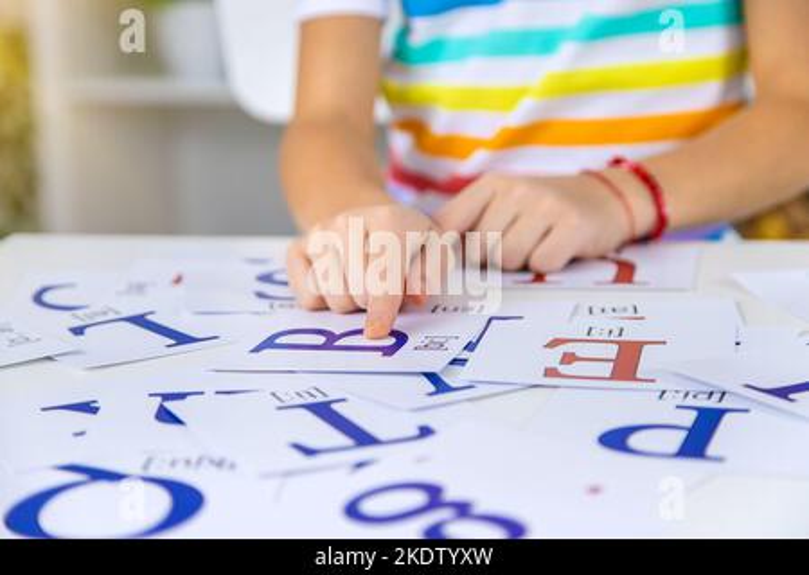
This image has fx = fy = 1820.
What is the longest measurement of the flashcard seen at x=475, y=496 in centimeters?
12.7
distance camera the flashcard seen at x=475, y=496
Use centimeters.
61.2
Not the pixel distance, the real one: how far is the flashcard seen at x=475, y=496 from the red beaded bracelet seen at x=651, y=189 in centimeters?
36.2
